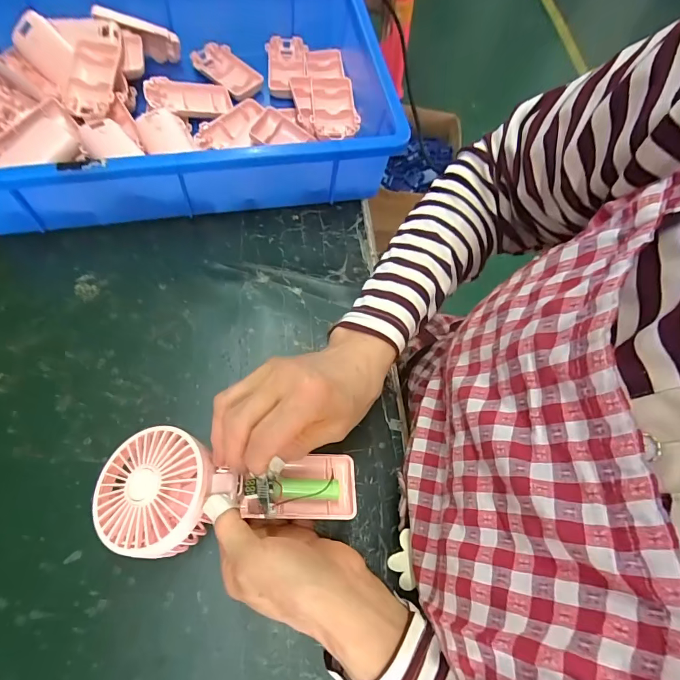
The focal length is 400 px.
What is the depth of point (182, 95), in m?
0.443
